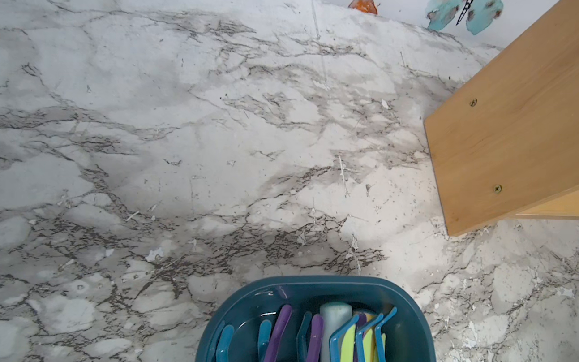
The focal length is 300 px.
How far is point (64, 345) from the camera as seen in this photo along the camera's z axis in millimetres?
217

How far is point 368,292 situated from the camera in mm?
222

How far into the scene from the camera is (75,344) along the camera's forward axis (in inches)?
8.60

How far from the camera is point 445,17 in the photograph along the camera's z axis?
47.3 cm

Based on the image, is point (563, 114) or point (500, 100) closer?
point (563, 114)

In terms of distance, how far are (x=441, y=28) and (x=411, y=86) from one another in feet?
0.519

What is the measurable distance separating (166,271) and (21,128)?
15.1 centimetres

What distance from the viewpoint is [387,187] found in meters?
0.331

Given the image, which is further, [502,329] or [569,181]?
[502,329]

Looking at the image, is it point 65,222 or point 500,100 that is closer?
point 65,222

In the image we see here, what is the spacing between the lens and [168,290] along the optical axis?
244 millimetres

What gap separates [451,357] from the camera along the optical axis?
26.4cm

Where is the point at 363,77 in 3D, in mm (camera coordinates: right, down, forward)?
(98, -121, 392)

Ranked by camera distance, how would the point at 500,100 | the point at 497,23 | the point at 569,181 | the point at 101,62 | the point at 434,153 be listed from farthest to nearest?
the point at 497,23
the point at 434,153
the point at 101,62
the point at 500,100
the point at 569,181

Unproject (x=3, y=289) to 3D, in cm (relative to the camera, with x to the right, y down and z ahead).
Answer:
(-18.8, 7.0, 22.6)

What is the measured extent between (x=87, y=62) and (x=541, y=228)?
0.542 meters

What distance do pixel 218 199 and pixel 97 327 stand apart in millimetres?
123

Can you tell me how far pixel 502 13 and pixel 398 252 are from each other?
0.427m

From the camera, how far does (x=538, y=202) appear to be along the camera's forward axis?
235 millimetres

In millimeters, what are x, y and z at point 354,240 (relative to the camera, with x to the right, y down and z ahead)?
(67, 58, 295)

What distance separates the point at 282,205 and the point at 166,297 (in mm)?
120

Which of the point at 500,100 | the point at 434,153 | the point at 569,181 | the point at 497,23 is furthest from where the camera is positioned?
the point at 497,23

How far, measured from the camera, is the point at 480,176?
0.290 m
